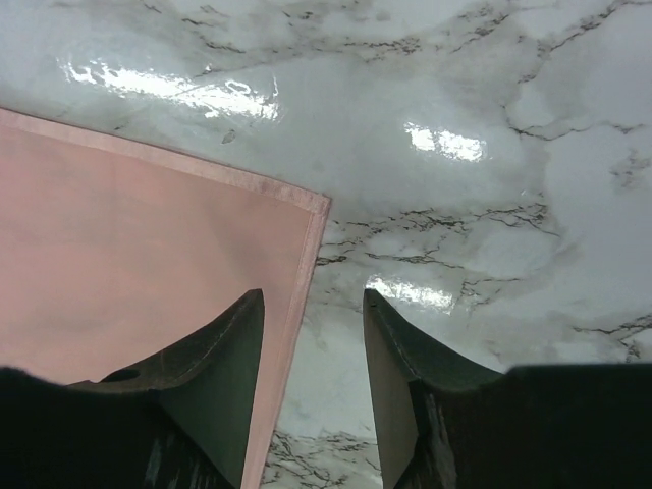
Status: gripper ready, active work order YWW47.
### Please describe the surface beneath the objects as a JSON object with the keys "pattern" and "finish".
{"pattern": "marble", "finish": "glossy"}

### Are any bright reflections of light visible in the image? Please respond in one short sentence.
Yes, several bright white reflections are visible.

### Tell me the distance from the viewpoint to the spot at pixel x=87, y=194. Use metres. Leave out the unit.
0.205

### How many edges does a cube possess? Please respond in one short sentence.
A cube possesses twelve edges.

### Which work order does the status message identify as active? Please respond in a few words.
Work order YWW47

### For the log: distance between the napkin located at x=132, y=255 and the spot at pixel x=238, y=231 in metres? Leave out the unit.
0.062

### is the spot at pixel x=306, y=73 further away than 0.3 m from cam
Return a boolean.
false

### How much distance separates the camera from the spot at pixel x=392, y=44 in metres? Leave out the unit.
0.169

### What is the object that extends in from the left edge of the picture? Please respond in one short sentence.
It is a pink piece of cloth with a hemmed border.

